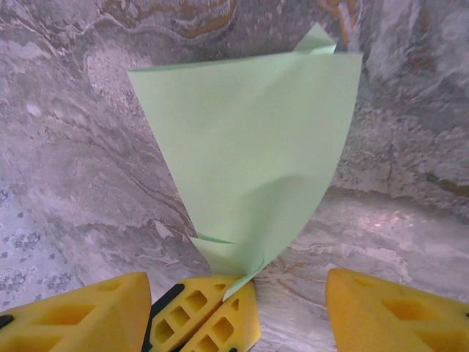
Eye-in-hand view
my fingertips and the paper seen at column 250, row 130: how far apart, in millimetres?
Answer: 59 millimetres
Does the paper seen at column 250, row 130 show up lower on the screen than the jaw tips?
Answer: no
